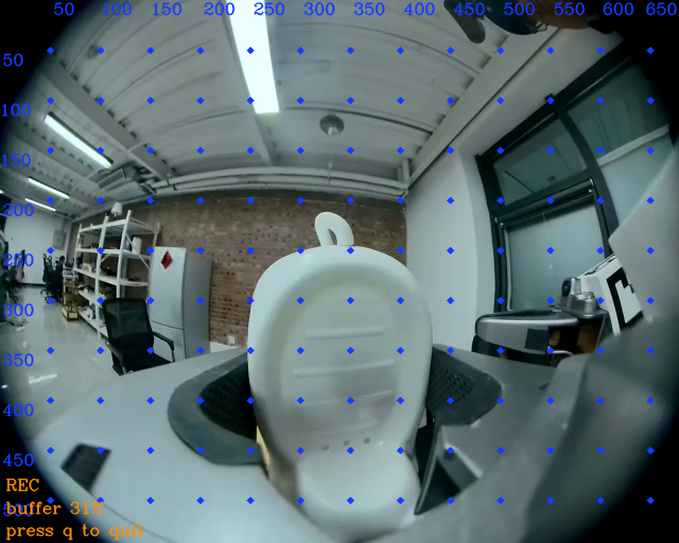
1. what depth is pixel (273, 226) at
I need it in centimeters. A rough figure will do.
about 187 centimeters
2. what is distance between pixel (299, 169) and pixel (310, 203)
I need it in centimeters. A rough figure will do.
about 48 centimeters
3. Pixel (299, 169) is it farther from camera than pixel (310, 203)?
no
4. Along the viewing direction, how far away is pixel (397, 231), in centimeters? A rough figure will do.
about 209 centimeters
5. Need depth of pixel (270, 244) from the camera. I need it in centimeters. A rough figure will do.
about 185 centimeters
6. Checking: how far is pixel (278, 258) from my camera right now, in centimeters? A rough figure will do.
about 185 centimeters
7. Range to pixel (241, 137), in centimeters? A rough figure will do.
about 132 centimeters
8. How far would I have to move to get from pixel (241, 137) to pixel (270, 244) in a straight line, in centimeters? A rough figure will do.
about 133 centimeters
